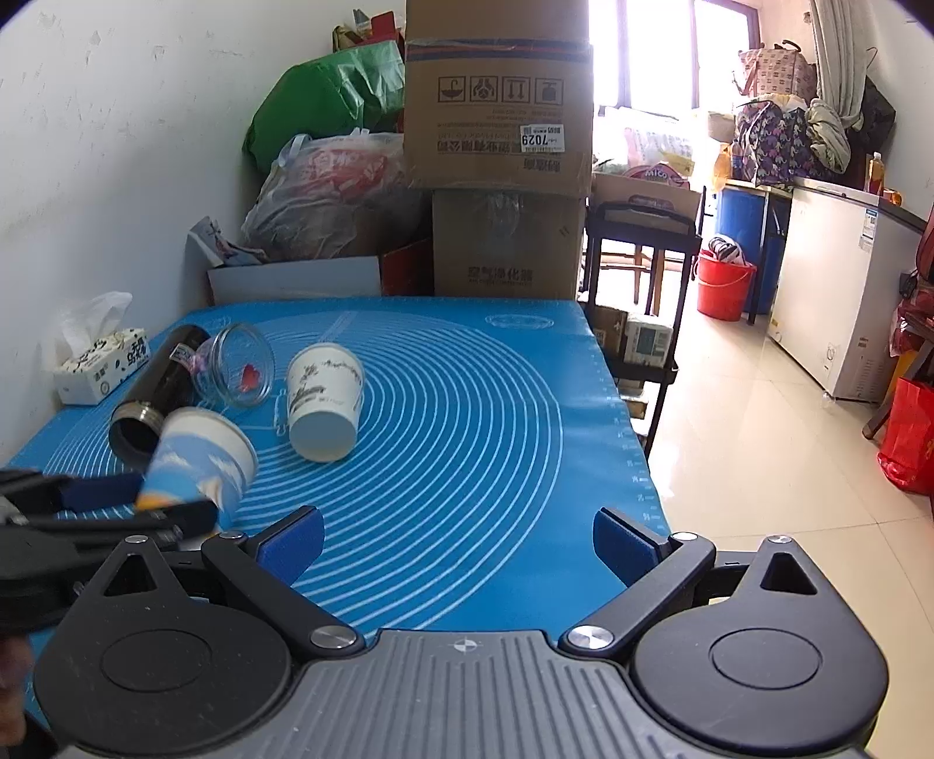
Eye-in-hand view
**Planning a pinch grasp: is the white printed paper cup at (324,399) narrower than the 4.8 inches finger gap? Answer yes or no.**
yes

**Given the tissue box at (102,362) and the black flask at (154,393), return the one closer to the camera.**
black flask

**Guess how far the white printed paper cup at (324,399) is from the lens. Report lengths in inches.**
12.1

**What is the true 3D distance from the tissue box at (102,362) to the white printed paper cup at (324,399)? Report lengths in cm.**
37.8

